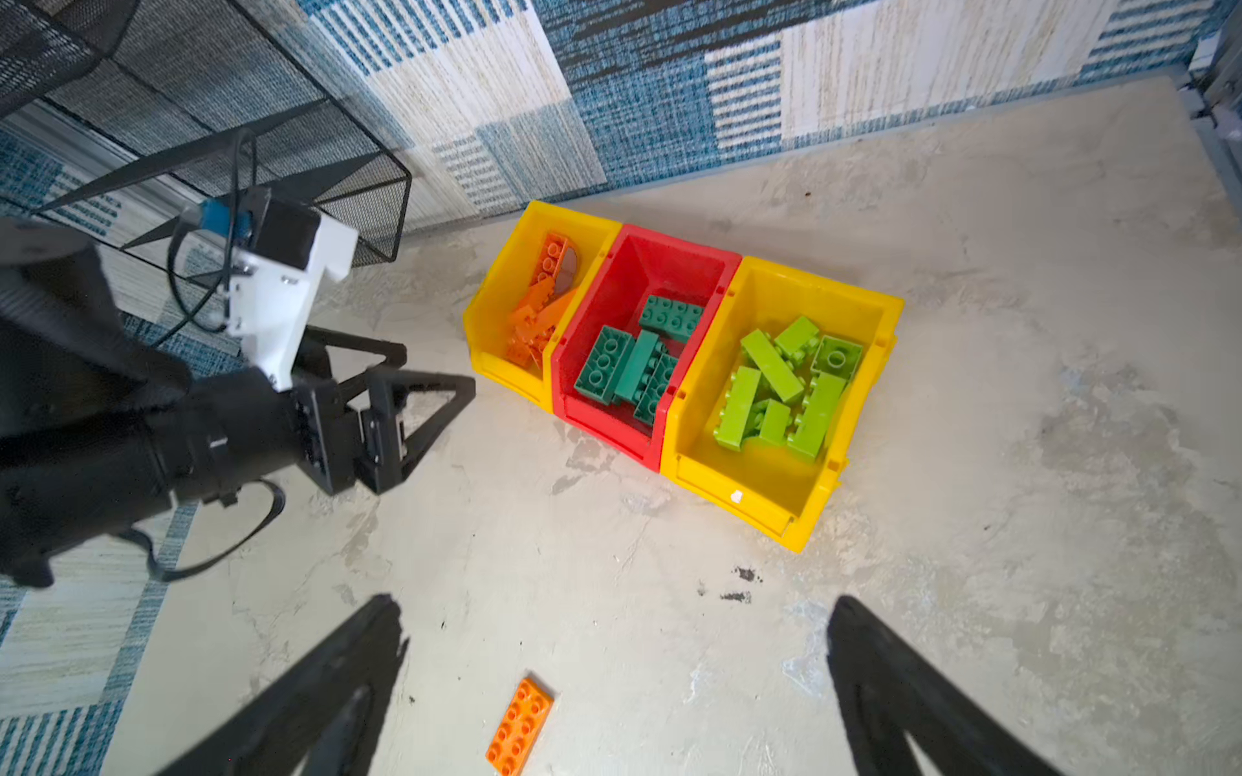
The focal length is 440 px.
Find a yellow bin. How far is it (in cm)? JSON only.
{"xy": [592, 233], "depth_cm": 43.6}
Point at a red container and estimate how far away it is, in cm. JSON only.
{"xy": [670, 268], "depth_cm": 41.9}
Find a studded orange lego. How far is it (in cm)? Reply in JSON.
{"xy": [519, 729], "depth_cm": 36.0}
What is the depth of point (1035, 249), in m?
0.36
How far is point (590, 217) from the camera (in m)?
0.43
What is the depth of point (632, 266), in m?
0.43
